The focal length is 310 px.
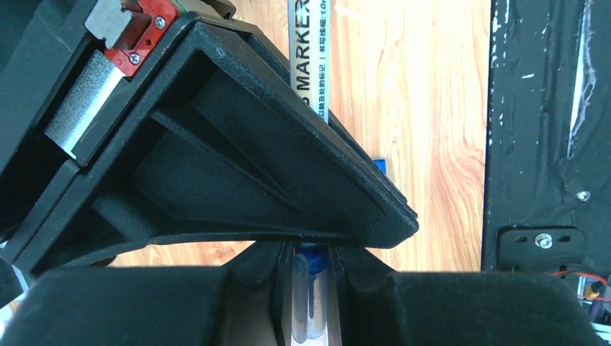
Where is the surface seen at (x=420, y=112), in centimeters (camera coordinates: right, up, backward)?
(9.9, 5.8, -28.2)

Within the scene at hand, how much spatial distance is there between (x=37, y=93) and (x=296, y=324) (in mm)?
103

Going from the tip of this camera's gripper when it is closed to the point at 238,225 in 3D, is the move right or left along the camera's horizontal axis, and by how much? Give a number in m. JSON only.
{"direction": "left", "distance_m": 0.022}

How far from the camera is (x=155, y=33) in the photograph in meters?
0.064

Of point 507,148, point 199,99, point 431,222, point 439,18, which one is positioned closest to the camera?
point 199,99

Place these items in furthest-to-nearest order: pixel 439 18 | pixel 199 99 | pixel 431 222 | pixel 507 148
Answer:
pixel 431 222
pixel 507 148
pixel 439 18
pixel 199 99

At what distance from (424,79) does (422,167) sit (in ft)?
0.265

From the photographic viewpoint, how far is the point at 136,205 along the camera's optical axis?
0.095 meters

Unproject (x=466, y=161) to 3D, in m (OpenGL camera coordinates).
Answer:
(0.145, 0.013, -0.288)

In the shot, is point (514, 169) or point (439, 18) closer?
point (439, 18)

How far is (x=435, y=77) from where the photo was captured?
0.888 feet

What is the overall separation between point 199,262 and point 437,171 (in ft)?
0.962

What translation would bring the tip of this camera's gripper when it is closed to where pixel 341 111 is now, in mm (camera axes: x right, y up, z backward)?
(30, 80, -145)

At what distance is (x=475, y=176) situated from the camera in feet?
0.951

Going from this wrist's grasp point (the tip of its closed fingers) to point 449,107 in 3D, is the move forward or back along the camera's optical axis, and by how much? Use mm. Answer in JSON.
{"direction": "forward", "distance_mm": 127}

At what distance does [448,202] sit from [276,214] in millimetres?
252

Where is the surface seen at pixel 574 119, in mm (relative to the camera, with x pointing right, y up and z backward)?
(221, 48, -257)

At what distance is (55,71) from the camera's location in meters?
0.064

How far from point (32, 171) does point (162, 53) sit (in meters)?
0.054

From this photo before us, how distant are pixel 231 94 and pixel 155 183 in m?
0.039

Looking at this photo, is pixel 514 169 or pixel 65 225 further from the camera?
pixel 514 169

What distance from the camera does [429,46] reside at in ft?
0.866

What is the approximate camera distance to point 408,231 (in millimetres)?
95

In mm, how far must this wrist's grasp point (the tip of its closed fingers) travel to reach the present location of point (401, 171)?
178

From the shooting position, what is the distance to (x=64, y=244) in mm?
98

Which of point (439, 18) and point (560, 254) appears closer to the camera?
point (439, 18)

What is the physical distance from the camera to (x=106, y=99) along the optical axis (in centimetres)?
6.9
